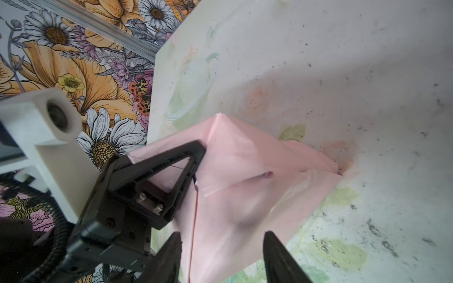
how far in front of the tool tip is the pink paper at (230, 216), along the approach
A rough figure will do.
2 cm
